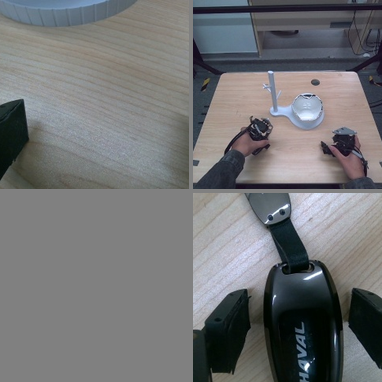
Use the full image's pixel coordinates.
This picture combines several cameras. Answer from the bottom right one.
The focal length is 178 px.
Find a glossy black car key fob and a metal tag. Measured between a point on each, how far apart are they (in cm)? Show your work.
Glossy black car key fob: at (303, 328), depth ~ 9.0 cm
Metal tag: at (269, 205), depth ~ 9.2 cm
Gap across the image ~ 6.6 cm
Depth gap = 9.2 - 9.0 = 0.2 cm
Straight-line distance = sqrt(gap across the image**2 + depth gap**2) = sqrt(6.6**2 + 0.2**2) = 6.6 cm
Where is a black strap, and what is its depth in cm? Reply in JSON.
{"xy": [290, 242], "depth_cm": 8.9}
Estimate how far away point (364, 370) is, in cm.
11.1
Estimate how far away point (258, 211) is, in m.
0.092
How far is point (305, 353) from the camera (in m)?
0.091
